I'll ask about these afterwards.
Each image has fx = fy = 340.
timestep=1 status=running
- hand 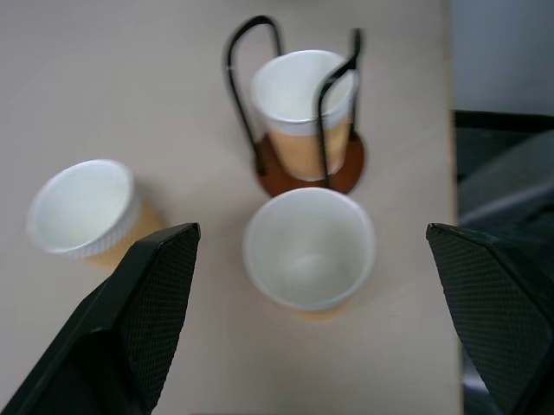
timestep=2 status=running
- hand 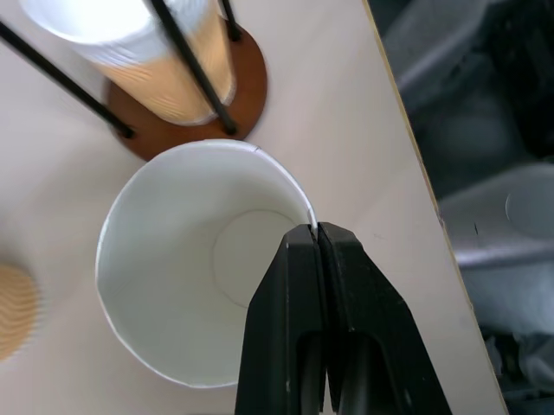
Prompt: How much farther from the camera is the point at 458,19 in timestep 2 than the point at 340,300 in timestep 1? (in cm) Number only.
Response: 14.2

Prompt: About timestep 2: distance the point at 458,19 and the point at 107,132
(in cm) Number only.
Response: 33.3

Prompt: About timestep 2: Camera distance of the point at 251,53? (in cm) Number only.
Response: 21.2

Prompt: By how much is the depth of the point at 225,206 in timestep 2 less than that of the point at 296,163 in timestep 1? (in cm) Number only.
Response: 12.9

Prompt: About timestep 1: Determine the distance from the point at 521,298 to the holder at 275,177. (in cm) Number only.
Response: 25.8

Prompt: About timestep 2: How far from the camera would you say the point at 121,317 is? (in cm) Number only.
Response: 10.5

